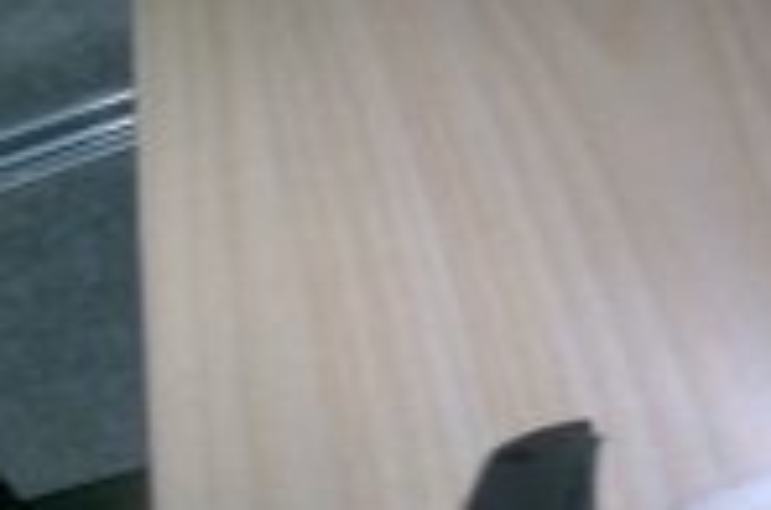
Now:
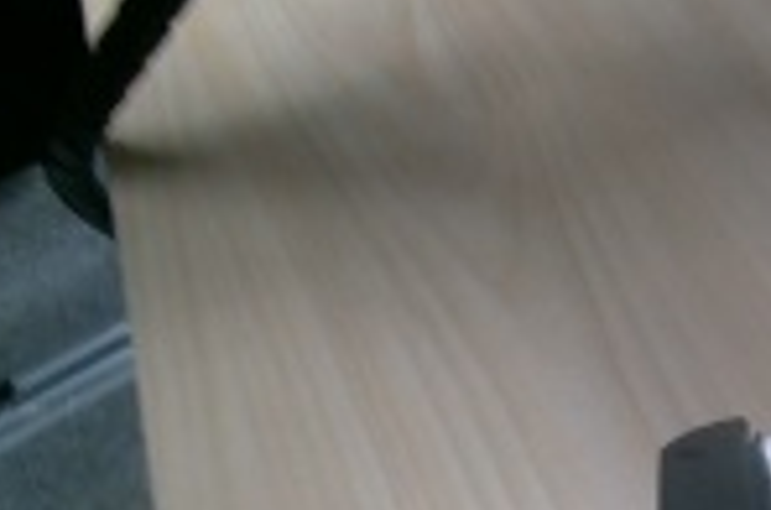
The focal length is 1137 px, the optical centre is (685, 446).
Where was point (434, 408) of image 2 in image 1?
[512, 164]
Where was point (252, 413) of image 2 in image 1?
[278, 136]
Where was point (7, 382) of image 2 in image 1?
out of view
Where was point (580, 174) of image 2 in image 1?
out of view
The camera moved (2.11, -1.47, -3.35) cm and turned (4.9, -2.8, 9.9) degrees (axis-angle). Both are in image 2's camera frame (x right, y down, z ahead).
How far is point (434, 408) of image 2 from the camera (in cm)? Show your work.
In image 1: (512, 164)
Lens distortion: small
Corrected for the turn = (512, 164) rotated by (-4.9, 2.8, -9.9) degrees = (534, 295)
Shift in y = 295 - 408 = -113 px
Pixels from centre = 295 - 446 = -151 px
Depth = (focal length * move down - pixels from centre * move ahead) / shift = (1137 * (-1.47) - (-151) * (-3.35)) / (-113) = (-1671.39 - 505.85) / (-113) = -2177.24 / (-113) = 19.3 cm
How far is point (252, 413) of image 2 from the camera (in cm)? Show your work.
In image 1: (278, 136)
Lens distortion: small
Corrected for the turn = (278, 136) rotated by (-4.9, 2.8, -9.9) degrees = (308, 309)
Shift in y = 309 - 413 = -104 px
Pixels from centre = 309 - 446 = -137 px
Depth = (focal length * move down - pixels from centre * move ahead) / shift = (1137 * (-1.47) - (-137) * (-3.35)) / (-104) = (-1671.39 - 458.95) / (-104) = -2130.34 / (-104) = 20.5 cm
